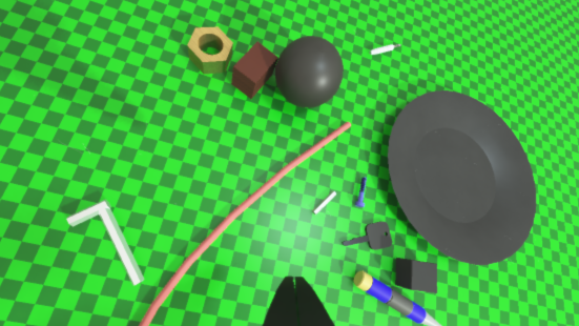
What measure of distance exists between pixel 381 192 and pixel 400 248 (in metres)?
0.061

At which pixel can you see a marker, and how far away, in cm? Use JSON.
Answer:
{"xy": [395, 300], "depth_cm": 24.1}

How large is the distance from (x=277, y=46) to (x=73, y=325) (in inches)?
12.50

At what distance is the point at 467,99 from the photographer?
1.087ft

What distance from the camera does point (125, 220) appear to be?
0.208m

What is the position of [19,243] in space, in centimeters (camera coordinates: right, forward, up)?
(-20.9, 18.4, -6.2)

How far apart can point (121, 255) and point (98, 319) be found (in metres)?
0.050

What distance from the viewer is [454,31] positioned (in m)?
0.383

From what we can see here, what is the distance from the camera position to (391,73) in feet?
1.085

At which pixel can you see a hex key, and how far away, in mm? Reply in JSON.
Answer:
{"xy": [114, 236], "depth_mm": 196}

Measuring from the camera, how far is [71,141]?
0.211 metres

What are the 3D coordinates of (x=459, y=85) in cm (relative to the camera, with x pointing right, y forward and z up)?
(22.8, 35.8, 10.4)

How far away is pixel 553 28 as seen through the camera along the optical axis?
451 millimetres

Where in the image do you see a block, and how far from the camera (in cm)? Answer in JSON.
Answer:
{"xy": [416, 274], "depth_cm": 24.5}

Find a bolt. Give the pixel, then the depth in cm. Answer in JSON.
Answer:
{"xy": [360, 195], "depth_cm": 26.8}

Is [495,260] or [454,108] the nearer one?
[495,260]

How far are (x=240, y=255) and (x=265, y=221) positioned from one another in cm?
3.8

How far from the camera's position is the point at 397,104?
12.62 inches

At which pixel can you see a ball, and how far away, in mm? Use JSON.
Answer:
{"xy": [309, 72], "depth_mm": 224}

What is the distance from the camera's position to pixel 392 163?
0.277 metres
